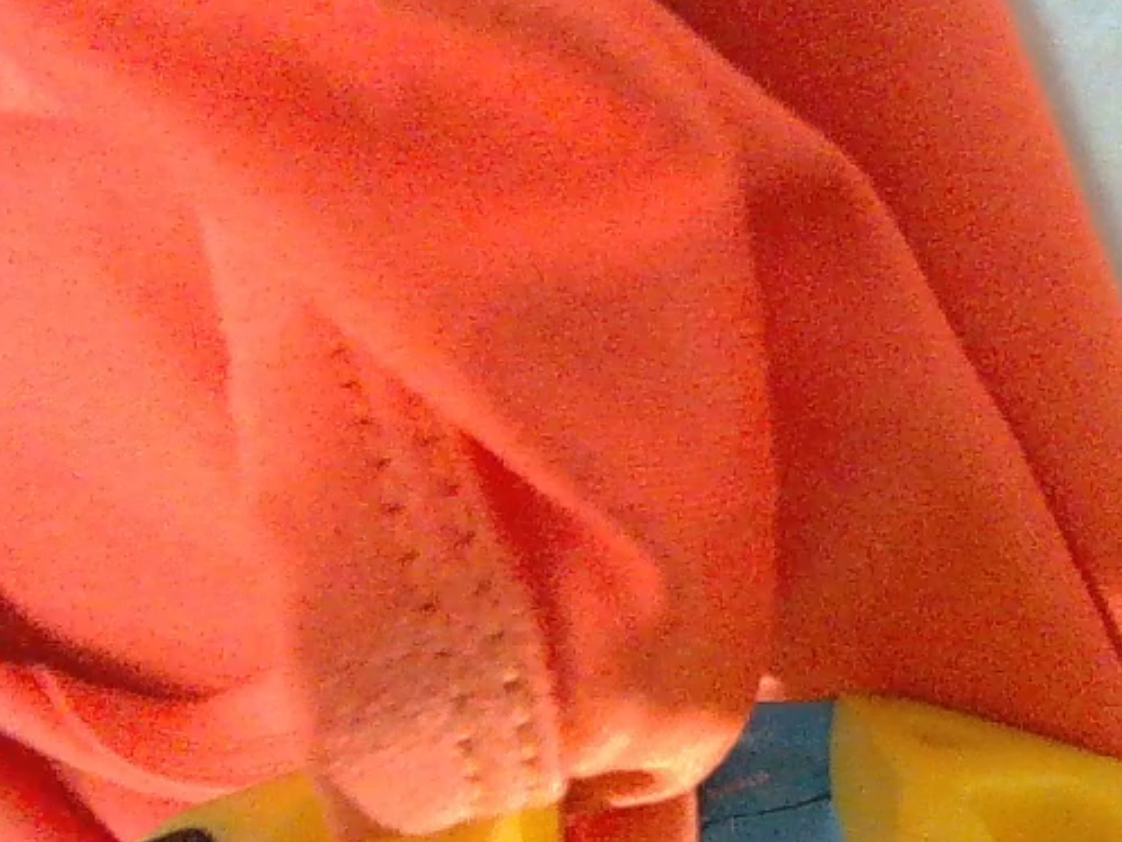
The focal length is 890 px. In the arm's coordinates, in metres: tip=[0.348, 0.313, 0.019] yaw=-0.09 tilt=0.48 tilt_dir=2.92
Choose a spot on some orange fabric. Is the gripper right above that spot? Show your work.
Orange fabric: at (554, 314)
Where the gripper would land: (707, 729)
Error right in the image ≈ -0.004 m
Error up in the image ≈ 0.049 m
Image right, in the arm's axes = (cos(yaw), sin(yaw)) = (cos(-0.09), sin(-0.09)) = (0.996, -0.090)
Image up, in the arm's axes = (-sin(yaw), cos(yaw)) = (0.090, 0.996)
Move = error right × image right + error up × image up = -0.004 × (0.996, -0.090) + 0.049 × (0.090, 0.996) = (0.000, 0.049) m
New position = tip + move = (0.348, 0.313) + (0.000, 0.049) = (0.348, 0.362) m
Distance to move = √(0.000² + 0.049²) = 0.049 m
Lined up (within 0.02 m)? 0.049 ≥ 0.02, so no
